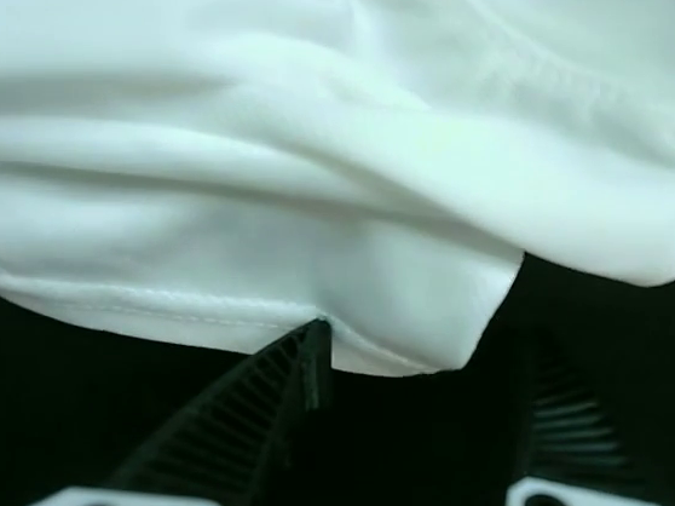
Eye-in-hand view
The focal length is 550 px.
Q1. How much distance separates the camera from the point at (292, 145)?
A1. 12.6 cm.

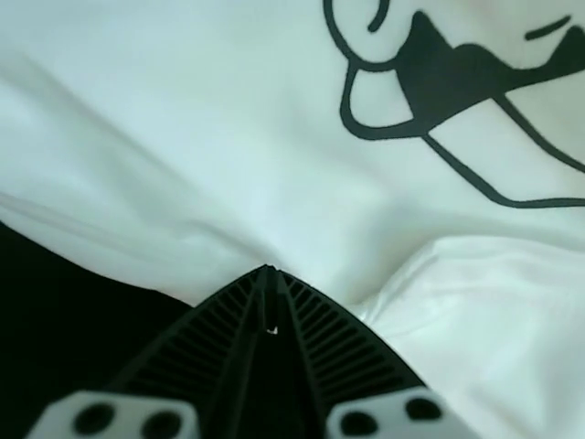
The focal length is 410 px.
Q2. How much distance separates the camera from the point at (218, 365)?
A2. 9.0 cm.

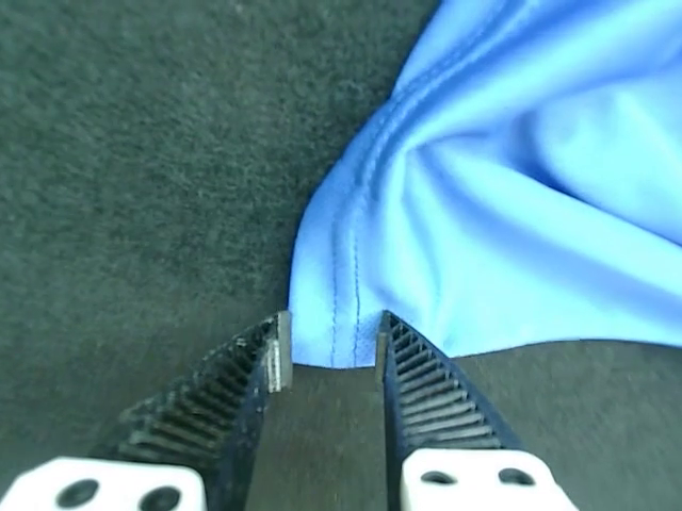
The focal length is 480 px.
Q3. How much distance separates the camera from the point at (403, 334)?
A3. 12.5 cm.

